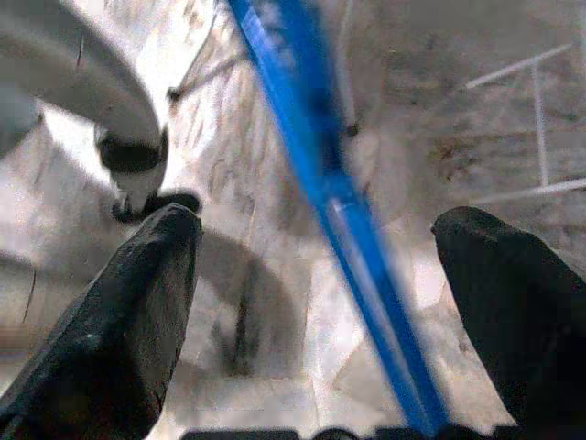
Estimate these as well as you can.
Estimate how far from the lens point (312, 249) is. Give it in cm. 86.4 cm
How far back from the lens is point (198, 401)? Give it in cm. 75.0 cm
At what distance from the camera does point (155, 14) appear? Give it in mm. 1000 mm
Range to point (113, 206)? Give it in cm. 85.9 cm
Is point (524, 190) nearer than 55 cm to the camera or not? no
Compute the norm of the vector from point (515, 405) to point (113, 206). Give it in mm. 919 mm
